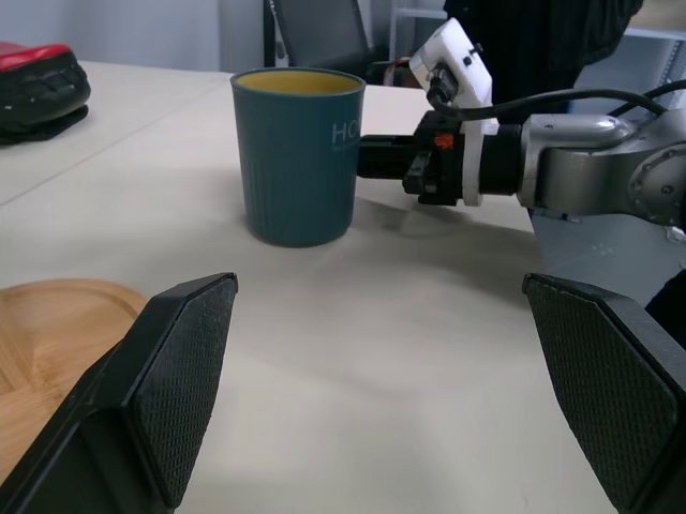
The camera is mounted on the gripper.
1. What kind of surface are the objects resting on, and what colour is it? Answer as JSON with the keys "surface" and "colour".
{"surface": "table", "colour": "white"}
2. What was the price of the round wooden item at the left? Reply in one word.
Unknown
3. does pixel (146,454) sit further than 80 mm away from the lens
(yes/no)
No.
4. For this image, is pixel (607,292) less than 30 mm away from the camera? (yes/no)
No.
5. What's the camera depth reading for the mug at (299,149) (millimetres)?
About 240 mm.
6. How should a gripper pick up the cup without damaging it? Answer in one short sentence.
Grip it gently but firmly around its sides and keep it upright.
